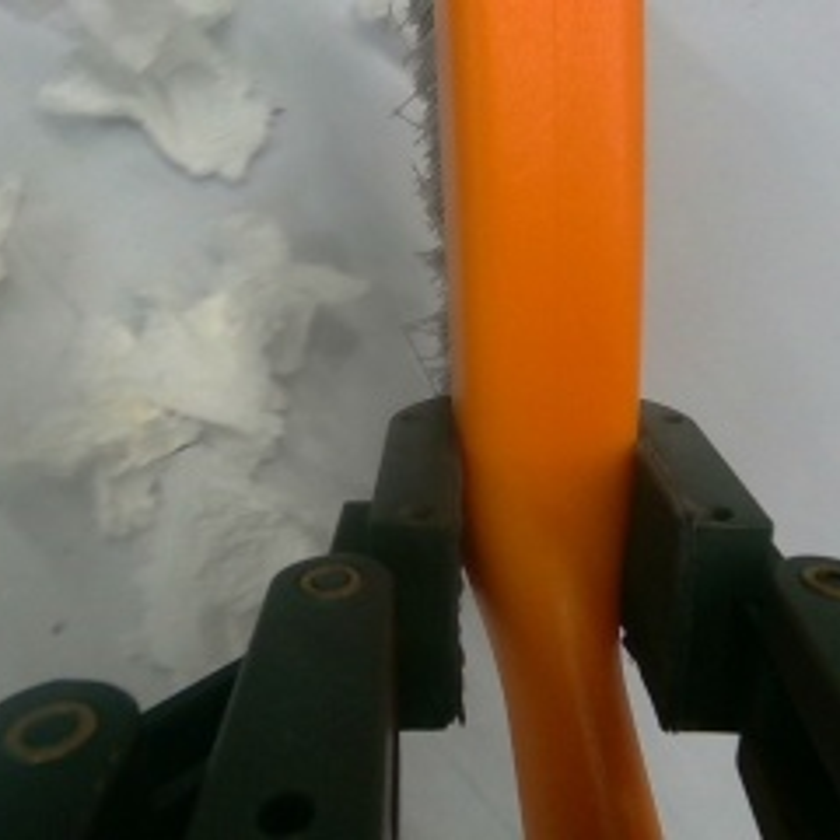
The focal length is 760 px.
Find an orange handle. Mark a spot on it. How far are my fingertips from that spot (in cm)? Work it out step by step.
Where the fingertips would meet: at (527, 463), depth ≈ 11.2 cm
Orange handle: at (537, 57), depth ≈ 7.8 cm
Ahead = object depth - fingertip depth = 7.8 - 11.2 = -3.4 cm
Right of the fingertips ≈ -0.2 cm
Down from the fingertips ≈ -4.4 cm
Distance = √(ahead² + right² + down²) = √((-3.4)² + (-0.2)² + (-4.4)²) = 5.6 cm
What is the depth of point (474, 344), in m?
0.087
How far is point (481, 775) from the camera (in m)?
0.174
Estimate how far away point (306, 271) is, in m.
0.190
